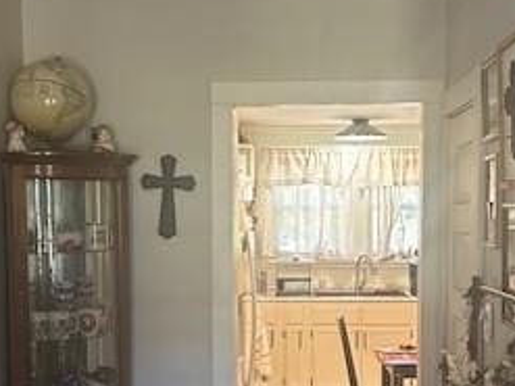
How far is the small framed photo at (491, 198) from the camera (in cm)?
292.6
